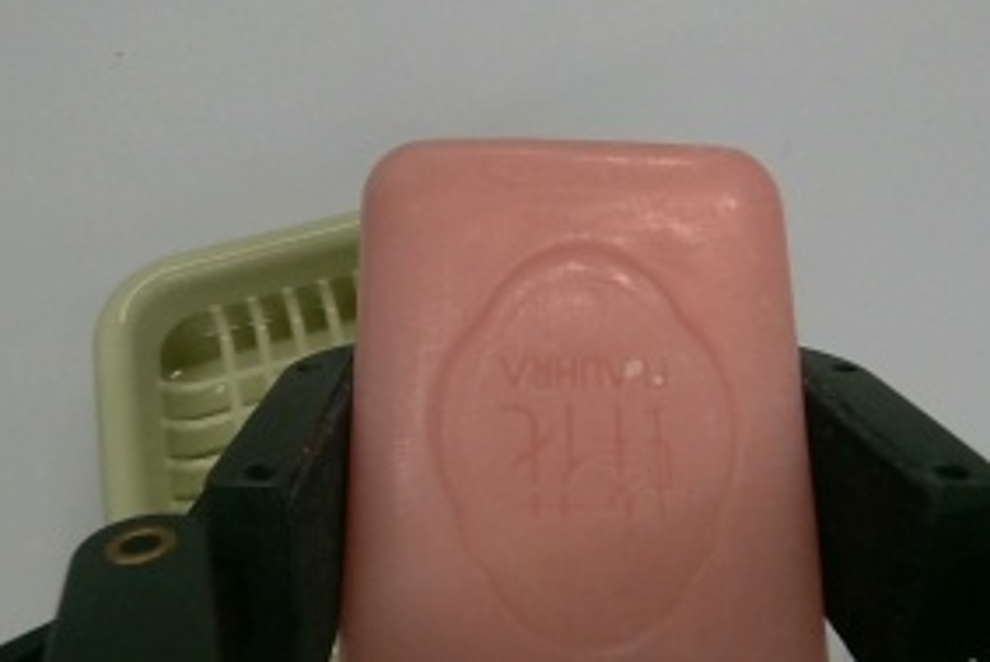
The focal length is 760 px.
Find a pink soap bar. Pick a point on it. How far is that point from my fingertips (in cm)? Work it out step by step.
Where the fingertips would meet: at (551, 408), depth ≈ 11.4 cm
Pink soap bar: at (585, 632), depth ≈ 7.6 cm
Forward = object depth - fingertip depth = 7.6 - 11.4 = -3.8 cm
Right of the fingertips ≈ 0.0 cm
Down from the fingertips ≈ 2.0 cm
Total distance = sqrt(forward^2 + right^2 + down^2) = sqrt((-3.8)^2 + 0.0^2 + 2.0^2) = 4.3 cm
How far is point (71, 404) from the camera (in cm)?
19.4
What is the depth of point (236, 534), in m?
0.068
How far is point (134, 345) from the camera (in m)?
0.169
